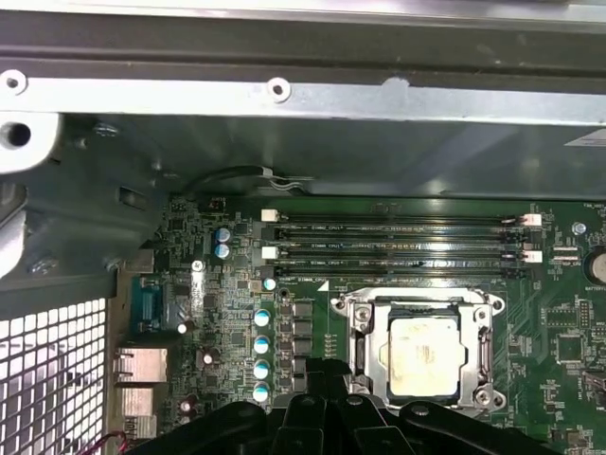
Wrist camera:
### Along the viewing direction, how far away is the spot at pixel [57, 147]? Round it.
About 7 cm

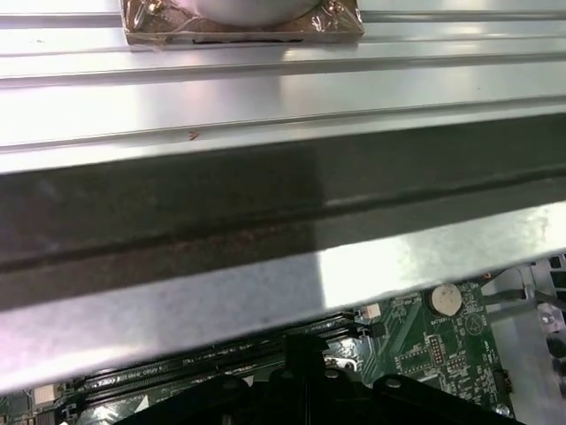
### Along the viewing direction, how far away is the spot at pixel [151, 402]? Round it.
About 16 cm

